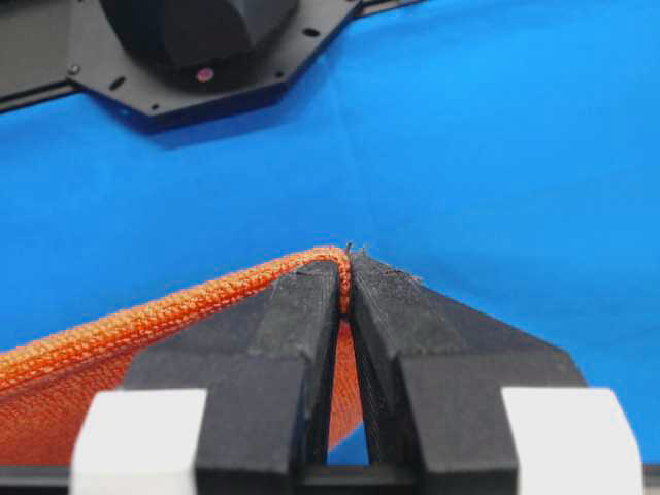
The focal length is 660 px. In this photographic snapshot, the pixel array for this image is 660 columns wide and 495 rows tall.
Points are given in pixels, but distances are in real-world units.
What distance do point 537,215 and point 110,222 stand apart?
23.2 cm

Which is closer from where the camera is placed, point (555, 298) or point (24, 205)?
point (555, 298)

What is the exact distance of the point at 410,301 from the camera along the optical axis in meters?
0.105

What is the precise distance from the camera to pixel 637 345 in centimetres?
28.4

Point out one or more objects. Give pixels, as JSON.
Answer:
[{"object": "hem", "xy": [156, 328]}]

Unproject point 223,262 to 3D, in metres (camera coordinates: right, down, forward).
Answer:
(-0.050, 0.010, 0.345)

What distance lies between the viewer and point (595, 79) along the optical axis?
357 millimetres

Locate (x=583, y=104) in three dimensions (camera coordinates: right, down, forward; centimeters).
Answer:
(14.2, -7.4, 35.1)

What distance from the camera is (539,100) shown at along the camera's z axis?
357mm

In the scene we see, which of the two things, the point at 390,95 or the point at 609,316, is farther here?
the point at 390,95

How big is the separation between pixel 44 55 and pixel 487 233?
1.073 ft

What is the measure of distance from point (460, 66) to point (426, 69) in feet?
0.064

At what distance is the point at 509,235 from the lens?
0.324m

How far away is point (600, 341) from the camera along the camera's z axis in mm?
288

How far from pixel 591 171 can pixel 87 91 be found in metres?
0.309

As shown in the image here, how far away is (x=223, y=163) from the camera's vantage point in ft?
1.240

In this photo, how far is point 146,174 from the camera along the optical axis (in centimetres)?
38.5
